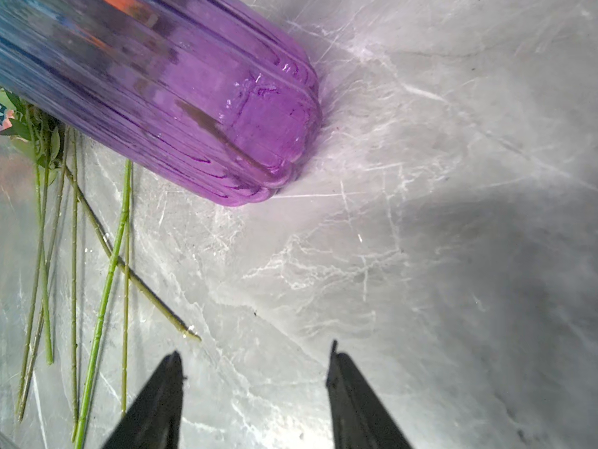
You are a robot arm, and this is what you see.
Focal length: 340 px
Question: Please find the distance between the thin green stem near (x=123, y=216) and the gripper's fingertips. No need to be exact. Write numbers in words.
Answer: Twenty-five centimetres

